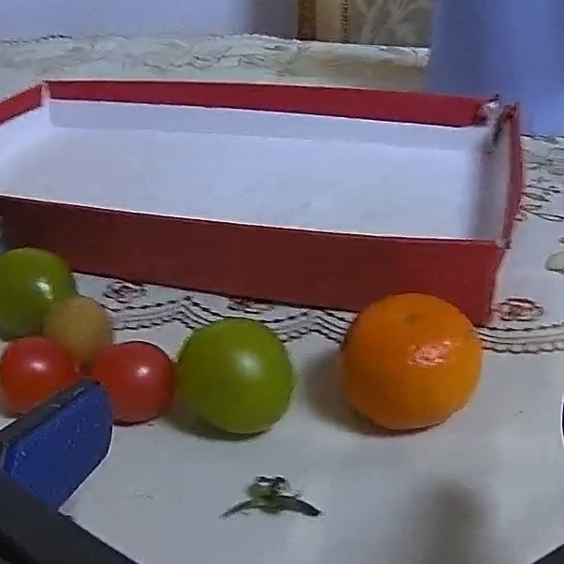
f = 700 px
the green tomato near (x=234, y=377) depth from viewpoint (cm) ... 19.2
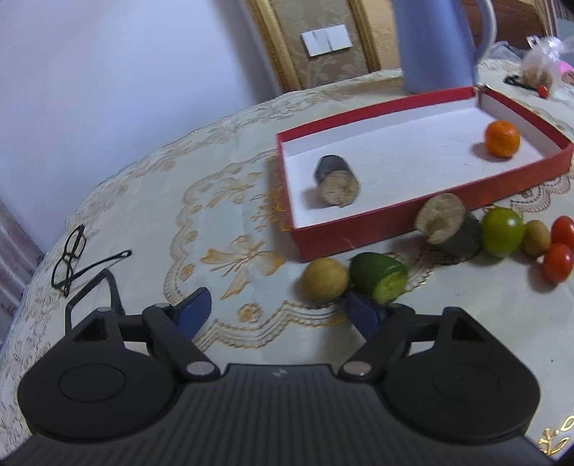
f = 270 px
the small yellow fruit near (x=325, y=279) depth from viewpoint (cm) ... 15.4
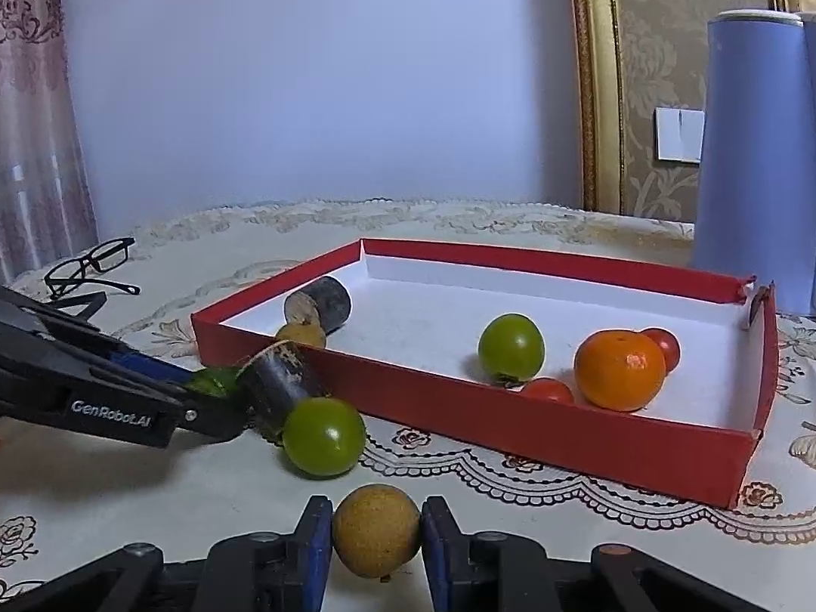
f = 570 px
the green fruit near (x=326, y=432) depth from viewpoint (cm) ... 22.7
